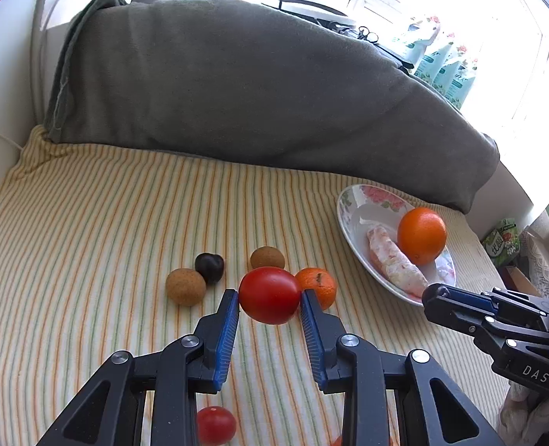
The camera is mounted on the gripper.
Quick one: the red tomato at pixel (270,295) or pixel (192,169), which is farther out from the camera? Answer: Looks like pixel (192,169).
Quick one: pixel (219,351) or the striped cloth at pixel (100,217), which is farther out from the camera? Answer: Looks like the striped cloth at pixel (100,217).
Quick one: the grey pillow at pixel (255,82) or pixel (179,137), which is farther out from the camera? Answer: Looks like pixel (179,137).
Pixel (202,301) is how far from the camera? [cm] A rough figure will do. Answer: Looks like 16 cm.
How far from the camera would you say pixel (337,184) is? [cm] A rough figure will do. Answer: Somewhere near 32 cm.
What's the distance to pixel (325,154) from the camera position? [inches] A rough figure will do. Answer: Somewhere near 12 in.
